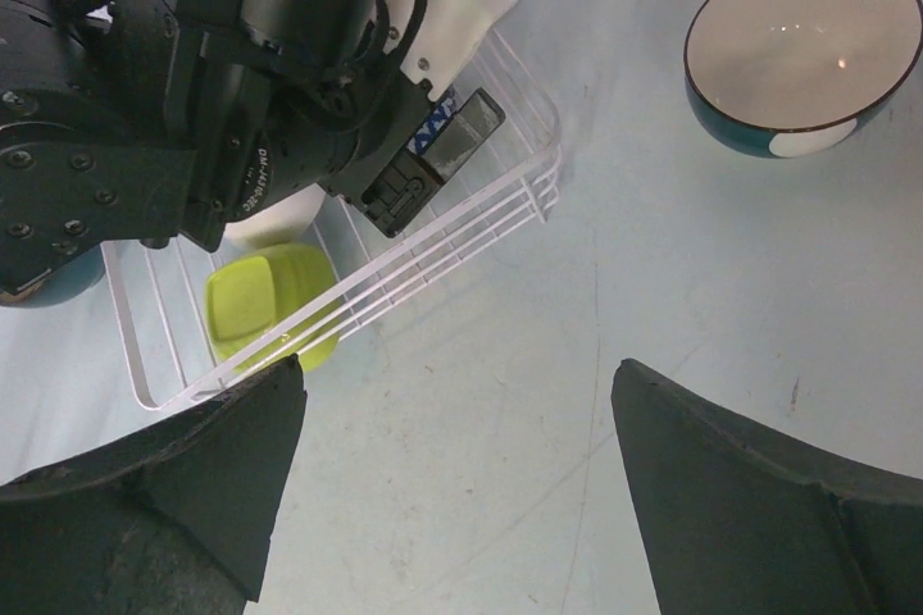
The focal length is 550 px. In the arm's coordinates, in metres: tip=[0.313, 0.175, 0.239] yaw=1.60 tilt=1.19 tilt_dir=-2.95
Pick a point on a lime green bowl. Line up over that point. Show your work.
Lime green bowl: pixel (278, 278)
Spot straight below the gripper: (591, 422)
Error right in the picture ≈ -0.194 m
Error up in the picture ≈ 0.098 m
Picture right, in the arm's axes = (cos(yaw), sin(yaw)) = (cos(1.60), sin(1.60)) = (-0.029, 1.000)
Picture up, in the arm's axes = (-sin(yaw), cos(yaw)) = (-1.000, -0.029)
Move = error right * picture right + error up * picture up = -0.194 * (-0.029, 1.000) + 0.098 * (-1.000, -0.029) = (-0.092, -0.197) m
New position = tip + move = (0.313, 0.175) + (-0.092, -0.197) = (0.221, -0.022) m
Length of the move = sqrt((-0.092)^2 + (-0.197)^2) = 0.217 m
Lined up already (within 0.02 m)? 0.217 >= 0.02, so no
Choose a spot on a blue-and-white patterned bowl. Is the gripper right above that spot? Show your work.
Blue-and-white patterned bowl: pixel (799, 64)
Spot straight below the gripper: (591, 422)
Error right in the picture ≈ 0.145 m
Error up in the picture ≈ 0.210 m
Picture right, in the arm's axes = (cos(yaw), sin(yaw)) = (cos(1.60), sin(1.60)) = (-0.029, 1.000)
Picture up, in the arm's axes = (-sin(yaw), cos(yaw)) = (-1.000, -0.029)
Move = error right * picture right + error up * picture up = 0.145 * (-0.029, 1.000) + 0.210 * (-1.000, -0.029) = (-0.214, 0.139) m
New position = tip + move = (0.313, 0.175) + (-0.214, 0.139) = (0.099, 0.314) m
Length of the move = sqrt((-0.214)^2 + 0.139^2) = 0.255 m
Lined up (within 0.02 m)? 0.255 >= 0.02, so no
